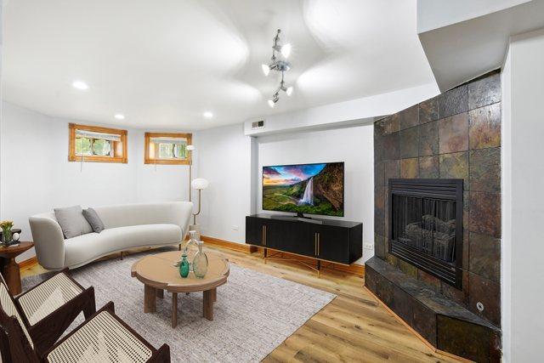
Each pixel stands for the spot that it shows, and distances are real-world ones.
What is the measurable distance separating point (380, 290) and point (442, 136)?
5.41ft

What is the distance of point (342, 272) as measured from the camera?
367cm

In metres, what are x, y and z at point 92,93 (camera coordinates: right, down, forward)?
(-2.22, -1.08, 3.25)

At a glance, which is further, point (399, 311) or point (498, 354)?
point (399, 311)

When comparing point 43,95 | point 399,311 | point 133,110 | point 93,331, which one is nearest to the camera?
point 93,331

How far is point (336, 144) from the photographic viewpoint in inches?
154

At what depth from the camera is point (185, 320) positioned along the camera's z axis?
95.0 inches

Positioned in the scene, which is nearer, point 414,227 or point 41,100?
point 414,227

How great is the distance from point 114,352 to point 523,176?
8.05ft

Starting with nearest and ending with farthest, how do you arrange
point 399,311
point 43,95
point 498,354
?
1. point 498,354
2. point 399,311
3. point 43,95

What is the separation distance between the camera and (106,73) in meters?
2.65

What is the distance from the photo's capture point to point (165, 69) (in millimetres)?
2559

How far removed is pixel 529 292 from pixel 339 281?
2.05 metres

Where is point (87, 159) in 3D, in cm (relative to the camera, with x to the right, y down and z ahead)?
(-333, -40, 476)

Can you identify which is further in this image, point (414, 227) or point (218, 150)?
point (218, 150)

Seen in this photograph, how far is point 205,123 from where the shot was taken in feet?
16.3

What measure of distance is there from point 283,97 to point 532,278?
2891mm

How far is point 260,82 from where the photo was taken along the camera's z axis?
2.89m

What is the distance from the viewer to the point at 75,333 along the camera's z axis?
57.2 inches

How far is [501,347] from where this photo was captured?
178 cm

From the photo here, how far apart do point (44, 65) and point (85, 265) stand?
2.72 metres

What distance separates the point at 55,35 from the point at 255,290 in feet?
9.70

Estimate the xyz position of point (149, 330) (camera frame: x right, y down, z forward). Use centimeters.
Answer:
(-105, 127, 225)
